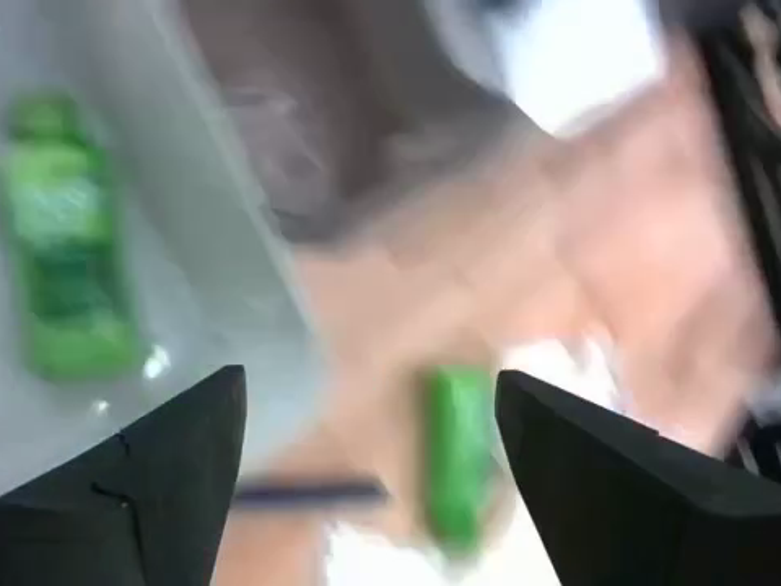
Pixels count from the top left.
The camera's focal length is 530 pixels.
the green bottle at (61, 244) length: 11.0 centimeters
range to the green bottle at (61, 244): 18.6 centimeters
